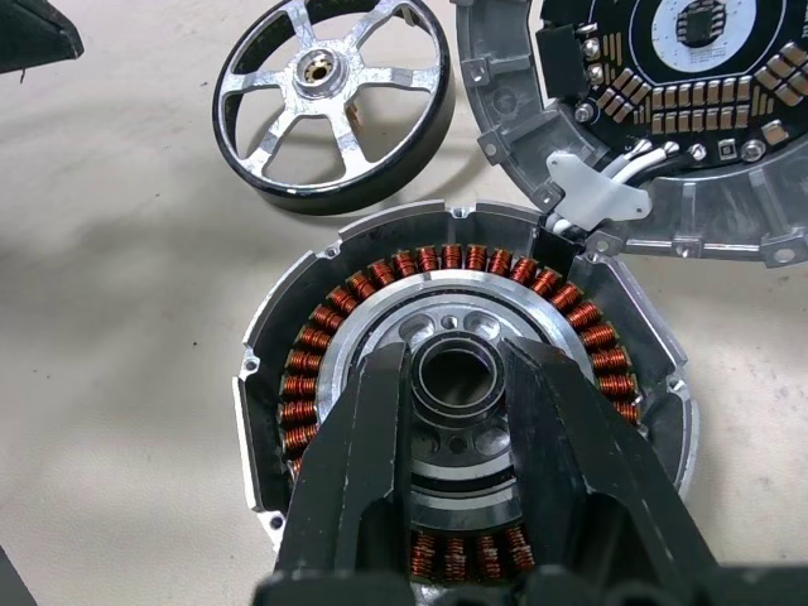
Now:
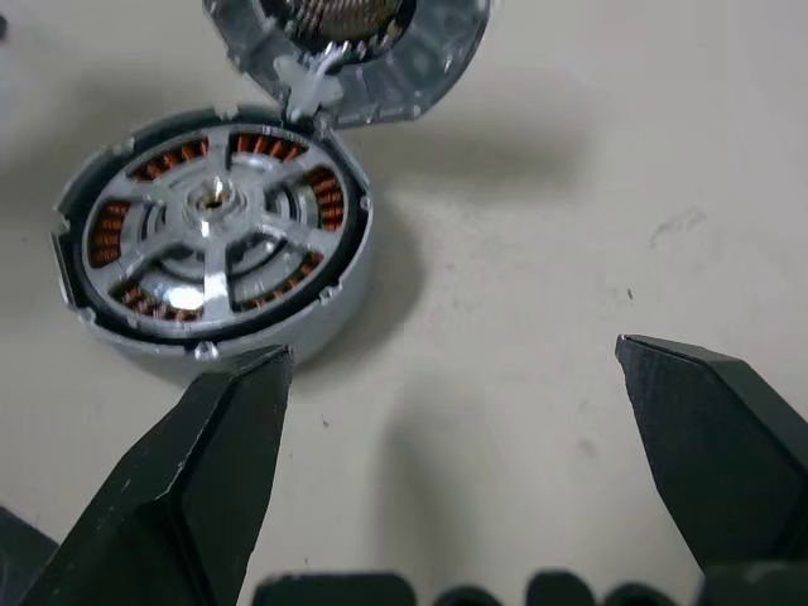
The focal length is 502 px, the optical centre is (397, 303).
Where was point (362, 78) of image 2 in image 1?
[694, 196]
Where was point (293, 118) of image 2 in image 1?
[556, 229]
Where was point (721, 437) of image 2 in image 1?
on the gripper
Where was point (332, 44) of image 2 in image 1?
[645, 143]
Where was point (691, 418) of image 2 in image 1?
on the gripper
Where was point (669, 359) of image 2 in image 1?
on the gripper
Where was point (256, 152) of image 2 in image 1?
[497, 271]
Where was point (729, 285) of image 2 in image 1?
out of view
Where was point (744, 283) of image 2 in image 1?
out of view
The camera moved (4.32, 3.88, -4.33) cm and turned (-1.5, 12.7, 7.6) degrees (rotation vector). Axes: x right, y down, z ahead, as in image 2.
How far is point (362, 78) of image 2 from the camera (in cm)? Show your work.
In image 1: (694, 196)
Lens distortion: small
With the camera's turn undone = (694, 196) rotated by (1.5, -12.7, -7.6) degrees = (545, 165)
Shift in x = 545 - 362 = 183 px
Pixels from centre = 545 - 397 = 148 px
Depth = (focal length * move right - pixels from centre * move ahead) / shift = (502 * 4.32 - 148 * (-4.33)) / 183 = (2168.64 - (-640.84)) / 183 = 2809.48 / 183 = 15.4 cm
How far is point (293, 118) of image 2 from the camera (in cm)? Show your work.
In image 1: (556, 229)
Lens distortion: small
With the camera's turn undone = (556, 229) rotated by (1.5, -12.7, -7.6) degrees = (429, 206)
Shift in x = 429 - 293 = 136 px
Pixels from centre = 429 - 397 = 32 px
Depth = (focal length * move right - pixels from centre * move ahead) / shift = (502 * 4.32 - 32 * (-4.33)) / 136 = (2168.64 - (-138.56)) / 136 = 2307.2 / 136 = 17.0 cm
